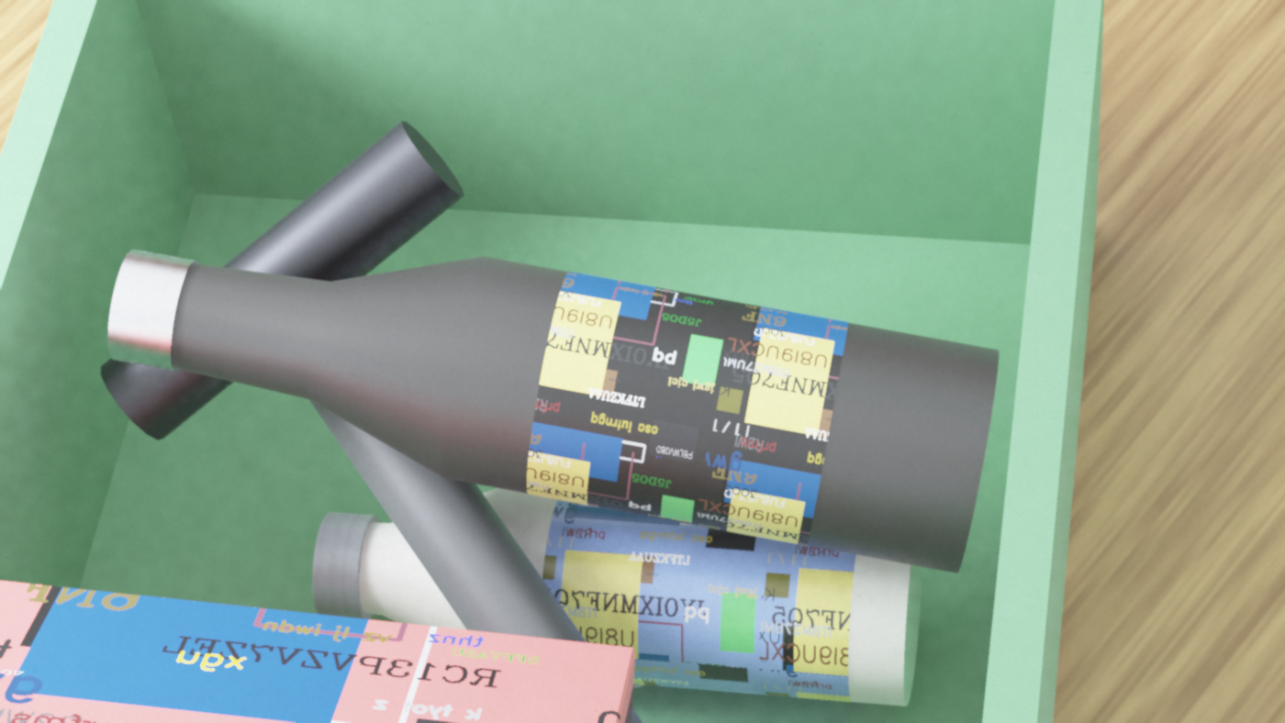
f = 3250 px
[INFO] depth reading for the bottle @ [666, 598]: 34.8 in
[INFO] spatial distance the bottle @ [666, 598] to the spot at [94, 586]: 7.3 in
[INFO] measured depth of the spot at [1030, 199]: 38.9 in
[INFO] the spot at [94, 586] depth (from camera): 37.8 in
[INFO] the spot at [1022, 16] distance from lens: 36.3 in
